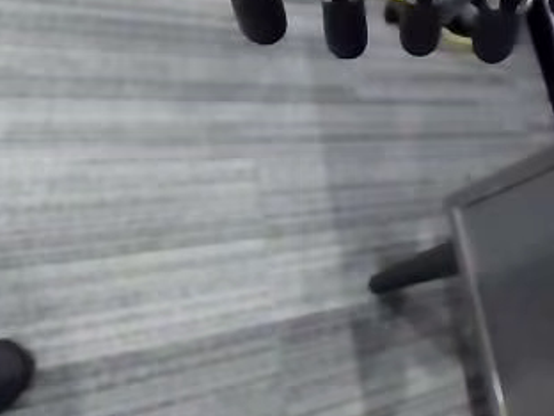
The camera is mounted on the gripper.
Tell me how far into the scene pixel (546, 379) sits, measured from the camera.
36.6 cm
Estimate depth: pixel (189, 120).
67.9 cm
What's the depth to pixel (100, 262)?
61.4 cm
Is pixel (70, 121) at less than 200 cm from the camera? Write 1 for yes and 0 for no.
1
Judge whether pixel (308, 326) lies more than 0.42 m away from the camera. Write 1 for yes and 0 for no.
1
